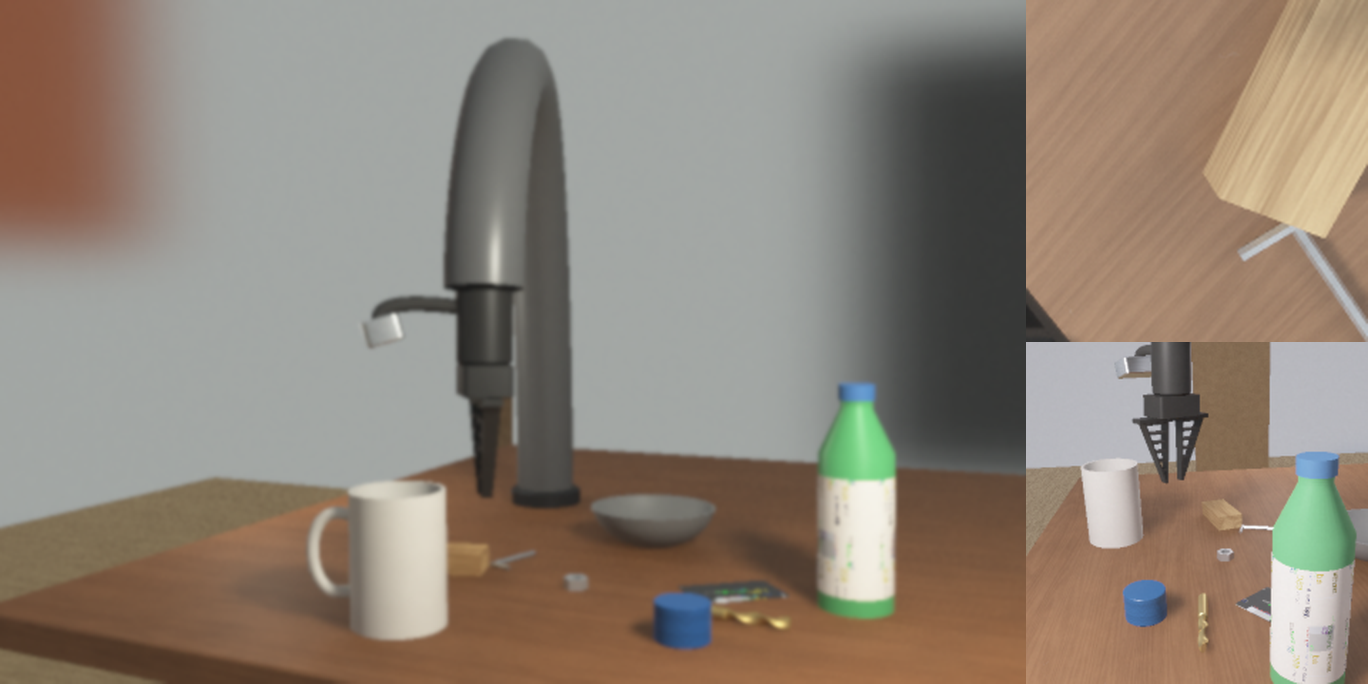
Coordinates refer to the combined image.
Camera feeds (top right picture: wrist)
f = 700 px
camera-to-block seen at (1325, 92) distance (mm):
226
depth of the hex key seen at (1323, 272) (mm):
270
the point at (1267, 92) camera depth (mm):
226
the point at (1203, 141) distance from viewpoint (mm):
247
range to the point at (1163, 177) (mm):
249
